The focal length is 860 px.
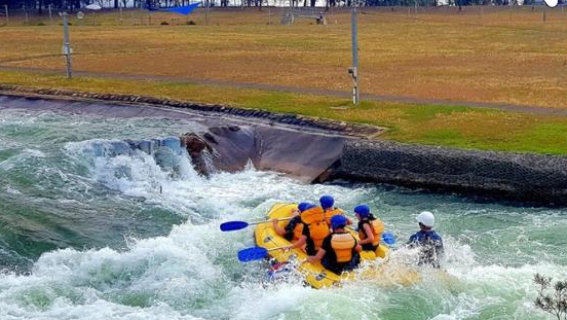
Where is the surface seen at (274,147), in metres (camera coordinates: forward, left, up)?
(20.82, 0.21, 0.30)

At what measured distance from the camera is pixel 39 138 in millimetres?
20110

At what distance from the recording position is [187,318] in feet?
36.5

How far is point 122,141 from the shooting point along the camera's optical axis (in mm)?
19125

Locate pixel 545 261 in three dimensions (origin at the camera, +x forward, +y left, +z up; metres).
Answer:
(13.34, -4.09, -1.58)

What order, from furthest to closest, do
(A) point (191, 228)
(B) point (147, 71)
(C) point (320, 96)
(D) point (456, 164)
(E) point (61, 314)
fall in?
(B) point (147, 71), (C) point (320, 96), (D) point (456, 164), (A) point (191, 228), (E) point (61, 314)

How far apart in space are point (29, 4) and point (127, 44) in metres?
40.0

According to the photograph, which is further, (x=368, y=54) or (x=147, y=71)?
(x=368, y=54)

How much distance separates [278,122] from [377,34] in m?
33.2

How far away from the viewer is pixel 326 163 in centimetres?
1948

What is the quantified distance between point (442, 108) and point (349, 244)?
11.6 m

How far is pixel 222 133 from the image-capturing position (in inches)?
822

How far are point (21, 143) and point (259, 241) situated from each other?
27.8 ft

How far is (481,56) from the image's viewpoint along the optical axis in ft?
122

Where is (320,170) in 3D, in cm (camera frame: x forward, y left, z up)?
(1931, -84, -23)

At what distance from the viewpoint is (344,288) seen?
11.7 metres

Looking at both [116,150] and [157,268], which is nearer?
[157,268]

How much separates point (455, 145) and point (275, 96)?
768cm

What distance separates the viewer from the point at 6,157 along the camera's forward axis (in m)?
18.2

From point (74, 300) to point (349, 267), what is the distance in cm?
380

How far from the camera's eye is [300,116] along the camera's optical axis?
72.3 feet

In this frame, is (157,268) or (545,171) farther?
(545,171)

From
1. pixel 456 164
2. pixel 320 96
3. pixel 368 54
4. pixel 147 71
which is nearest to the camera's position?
pixel 456 164
